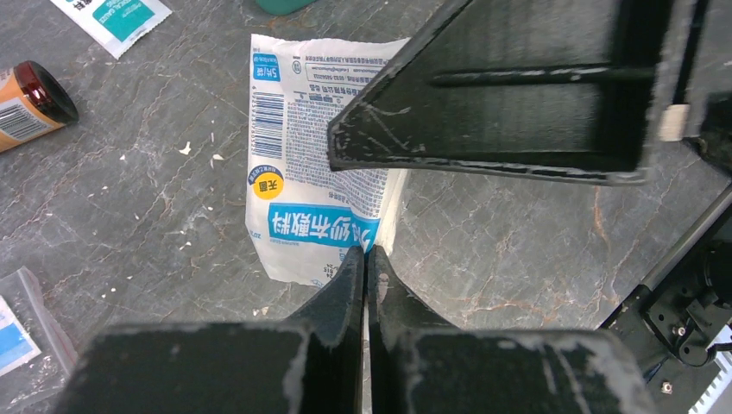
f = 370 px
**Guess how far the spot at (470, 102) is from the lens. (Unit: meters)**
Approximately 0.095 meters.

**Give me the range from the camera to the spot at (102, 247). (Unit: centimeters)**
Estimated at 27.6 centimeters.

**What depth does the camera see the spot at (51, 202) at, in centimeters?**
Roughly 27.3 centimeters.

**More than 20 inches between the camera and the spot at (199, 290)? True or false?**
false

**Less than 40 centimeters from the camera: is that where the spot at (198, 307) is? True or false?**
true

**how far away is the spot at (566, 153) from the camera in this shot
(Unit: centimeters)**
I'd estimate 8.9 centimeters.

